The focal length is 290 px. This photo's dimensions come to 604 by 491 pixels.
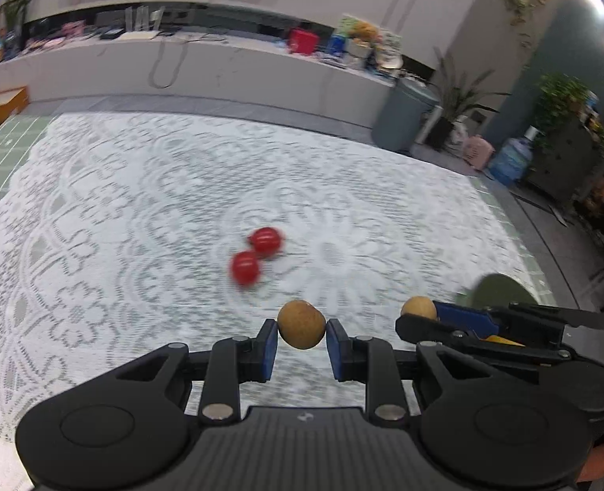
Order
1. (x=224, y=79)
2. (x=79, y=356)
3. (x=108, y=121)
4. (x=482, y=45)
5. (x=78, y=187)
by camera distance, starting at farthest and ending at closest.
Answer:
(x=482, y=45)
(x=224, y=79)
(x=108, y=121)
(x=78, y=187)
(x=79, y=356)

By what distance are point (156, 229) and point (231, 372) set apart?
0.25m

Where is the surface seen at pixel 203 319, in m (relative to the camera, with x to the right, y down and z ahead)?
(-0.088, 0.065, 0.246)

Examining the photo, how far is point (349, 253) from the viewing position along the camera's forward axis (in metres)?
0.35

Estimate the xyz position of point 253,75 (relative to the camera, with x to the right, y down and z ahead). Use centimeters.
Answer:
(-24.6, -86.4, 129.8)

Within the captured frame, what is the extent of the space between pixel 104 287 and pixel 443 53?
7.063 ft

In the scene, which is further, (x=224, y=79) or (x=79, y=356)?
(x=224, y=79)

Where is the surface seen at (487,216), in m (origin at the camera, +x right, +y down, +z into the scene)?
(0.404, -0.068, 0.548)

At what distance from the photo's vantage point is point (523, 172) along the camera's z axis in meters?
2.02

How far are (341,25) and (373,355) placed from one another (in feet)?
5.94

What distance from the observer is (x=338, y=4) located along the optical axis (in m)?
1.23

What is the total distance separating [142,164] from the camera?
0.34 m

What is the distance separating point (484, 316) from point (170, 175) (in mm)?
368

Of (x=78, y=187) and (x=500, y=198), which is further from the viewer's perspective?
(x=500, y=198)

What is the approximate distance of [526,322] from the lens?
0.478 feet

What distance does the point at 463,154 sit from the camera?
1.95 meters

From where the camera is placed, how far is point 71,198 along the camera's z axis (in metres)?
0.27

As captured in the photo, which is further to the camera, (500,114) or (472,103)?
(500,114)

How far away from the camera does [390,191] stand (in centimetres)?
47.4

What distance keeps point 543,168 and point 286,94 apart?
2.46 metres

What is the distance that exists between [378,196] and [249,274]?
269 millimetres

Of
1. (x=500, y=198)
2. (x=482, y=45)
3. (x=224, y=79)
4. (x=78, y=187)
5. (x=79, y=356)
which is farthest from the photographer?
(x=500, y=198)

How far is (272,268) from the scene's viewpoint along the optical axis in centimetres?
30.3
